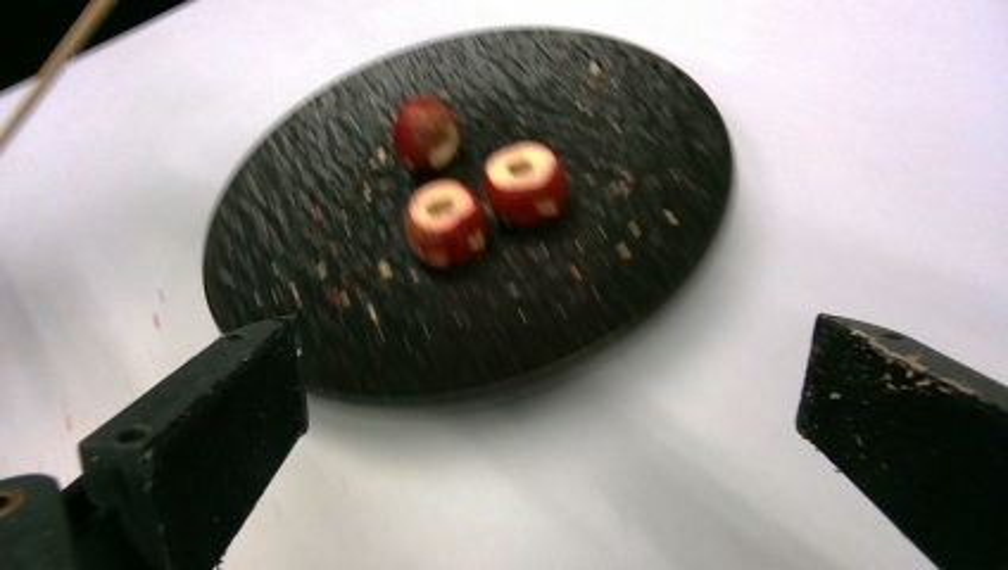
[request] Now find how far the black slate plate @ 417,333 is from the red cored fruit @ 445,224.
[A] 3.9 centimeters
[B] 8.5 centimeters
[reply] [A] 3.9 centimeters
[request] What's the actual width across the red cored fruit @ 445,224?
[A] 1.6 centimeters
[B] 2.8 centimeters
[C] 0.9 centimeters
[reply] [B] 2.8 centimeters
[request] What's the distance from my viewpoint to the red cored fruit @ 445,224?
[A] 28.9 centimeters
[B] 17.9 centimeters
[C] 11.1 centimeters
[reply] [B] 17.9 centimeters
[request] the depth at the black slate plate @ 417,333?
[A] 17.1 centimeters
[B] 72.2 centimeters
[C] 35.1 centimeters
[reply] [A] 17.1 centimeters
